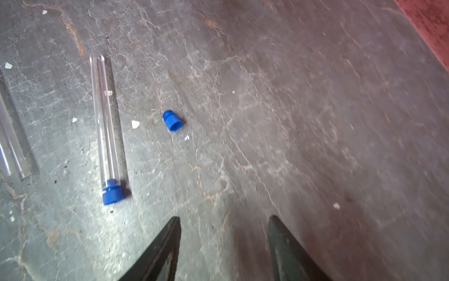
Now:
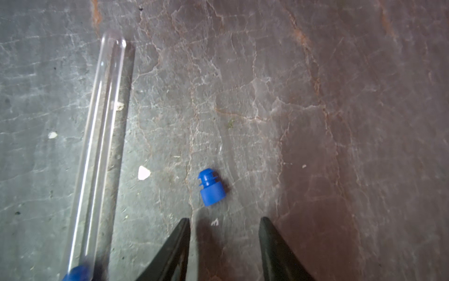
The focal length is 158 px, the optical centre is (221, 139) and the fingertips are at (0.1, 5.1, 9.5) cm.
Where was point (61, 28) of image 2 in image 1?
[62, 62]
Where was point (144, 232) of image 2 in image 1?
[145, 155]
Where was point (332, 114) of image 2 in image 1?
[243, 58]
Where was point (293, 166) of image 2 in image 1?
[226, 94]
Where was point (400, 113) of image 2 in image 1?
[286, 46]
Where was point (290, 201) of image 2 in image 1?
[230, 113]
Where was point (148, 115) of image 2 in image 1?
[129, 92]
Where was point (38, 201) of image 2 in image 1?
[76, 157]
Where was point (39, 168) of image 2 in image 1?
[71, 139]
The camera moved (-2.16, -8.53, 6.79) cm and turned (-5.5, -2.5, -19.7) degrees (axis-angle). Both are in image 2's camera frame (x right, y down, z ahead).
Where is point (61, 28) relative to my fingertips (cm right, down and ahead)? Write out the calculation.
Same point in image 1: (62, 62)
Lens distortion: small
Corrected for the turn = (62, 62) rotated by (5.5, 2.5, 19.7) degrees = (103, -5)
Parallax in x = 103 − 61 = 42 px
Pixels from centre = 103 − 221 = -118 px
Depth = (focal length × move right − pixels from centre × move ahead) / parallax = (158 × (-2.16) − (-118) × 6.79) / 42 = (-341.28 − (-801.22)) / 42 = 459.94 / 42 = 11.0 cm
Right of the camera ≈ -11.3 cm
Down from the camera ≈ -7.2 cm
Offset = (right, down, depth) − fingertips = (-11.3, -7.2, 11.0) − (0.1, 5.1, 9.5) = (-11.4, -12.3, 1.5) cm
Would the fingertips close on that exact spot? no
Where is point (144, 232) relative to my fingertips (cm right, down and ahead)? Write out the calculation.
Same point in image 1: (145, 155)
Lens distortion: small
Corrected for the turn = (145, 155) rotated by (5.5, 2.5, 19.7) degrees = (155, 115)
Parallax in y = 115 − 232 = -117 px
Pixels from centre = 115 − 139 = -24 px
Depth = (focal length × move down − pixels from centre × move ahead) / parallax = (158 × (-8.53) − (-24) × 6.79) / (-117) = (-1347.74 − (-162.96)) / (-117) = -1184.78 / (-117) = 10.1 cm
Right of the camera ≈ -5.0 cm
Down from the camera ≈ 5.6 cm
Offset = (right, down, depth) − fingertips = (-5.0, 5.6, 10.1) − (0.1, 5.1, 9.5) = (-5.1, 0.5, 0.6) cm
Would the fingertips close on that exact spot? no
